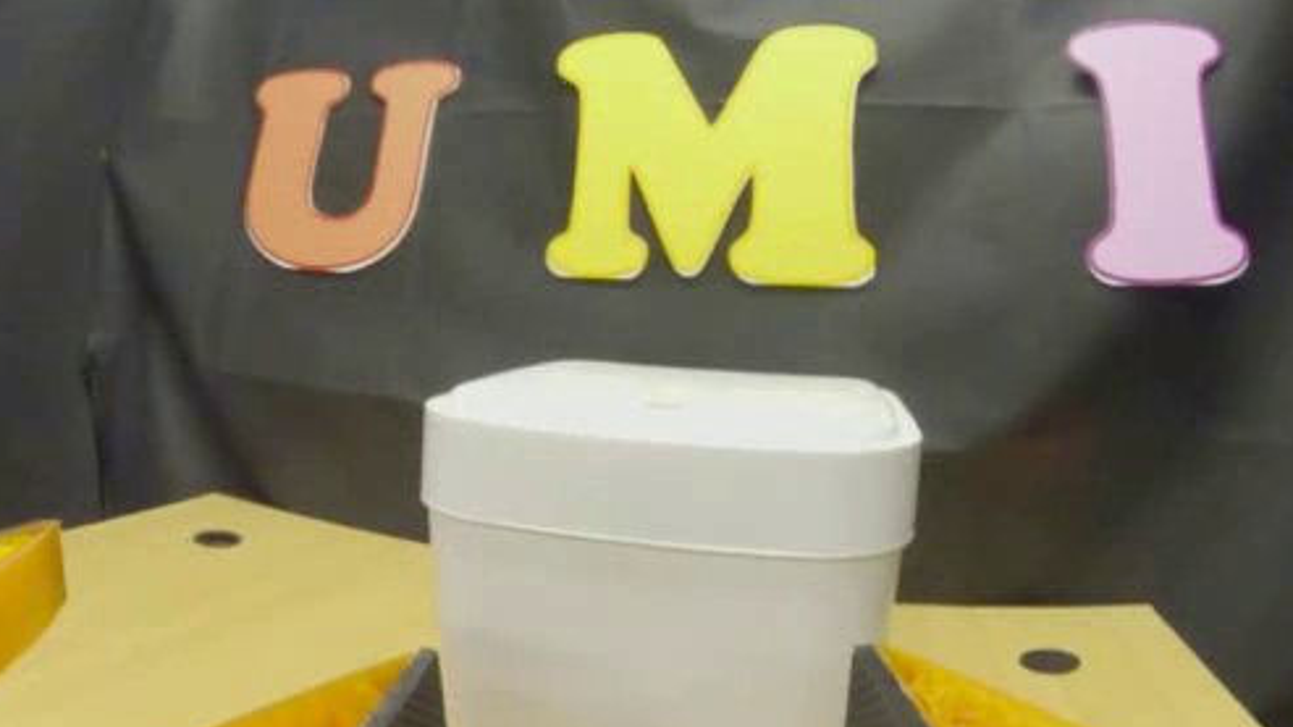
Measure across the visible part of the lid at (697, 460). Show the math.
Physical size: about 19.2 cm
Edge pixels: (422, 443), (917, 474)
Size in the image = sqrt((917 - 422)^2 + (474 - 443)^2) = 496 px
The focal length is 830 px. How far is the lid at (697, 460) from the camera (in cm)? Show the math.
Distance from the camera = focal length * physical size / size in the image = 830 * 19.2 / 496 = 32.1 cm
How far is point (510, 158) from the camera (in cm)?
93.2
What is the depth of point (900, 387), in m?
0.786
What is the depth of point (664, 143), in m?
0.874
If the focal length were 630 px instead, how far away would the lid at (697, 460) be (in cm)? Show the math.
Distance from the camera = focal length * physical size / size in the image = 630 * 19.2 / 496 = 24.4 cm
